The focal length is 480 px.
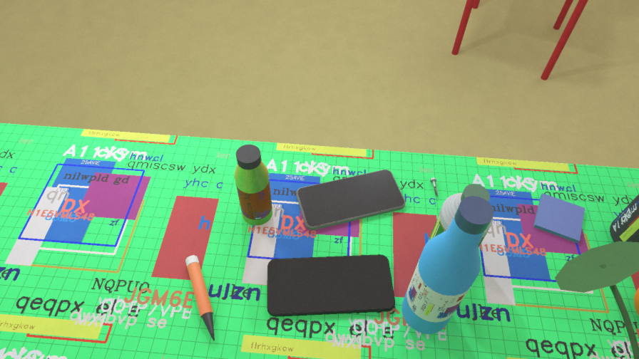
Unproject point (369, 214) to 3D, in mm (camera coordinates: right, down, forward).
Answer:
(72, 50, 684)

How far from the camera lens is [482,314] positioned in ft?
1.986

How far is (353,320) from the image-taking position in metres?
0.598

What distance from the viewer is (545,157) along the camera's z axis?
1.743m

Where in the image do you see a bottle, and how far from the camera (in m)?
(253, 186), 0.604 m

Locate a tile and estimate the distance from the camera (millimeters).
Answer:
[559,218], 687 millimeters

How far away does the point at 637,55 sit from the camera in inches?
82.74

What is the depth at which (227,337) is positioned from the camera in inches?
22.93

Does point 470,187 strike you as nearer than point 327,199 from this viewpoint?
Yes

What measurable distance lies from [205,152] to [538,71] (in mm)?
1732

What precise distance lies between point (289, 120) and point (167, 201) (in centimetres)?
116.3

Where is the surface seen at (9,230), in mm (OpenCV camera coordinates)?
(-430, 71, 666)

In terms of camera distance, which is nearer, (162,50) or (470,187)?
(470,187)

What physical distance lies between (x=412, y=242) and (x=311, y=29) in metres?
1.699

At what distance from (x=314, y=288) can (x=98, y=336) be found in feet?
0.877

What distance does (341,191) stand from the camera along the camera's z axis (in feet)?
2.315

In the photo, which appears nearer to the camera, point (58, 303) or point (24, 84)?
point (58, 303)

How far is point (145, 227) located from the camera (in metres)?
0.673

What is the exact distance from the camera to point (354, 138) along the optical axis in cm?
178.0

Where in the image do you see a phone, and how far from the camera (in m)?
(329,285), 0.616 m
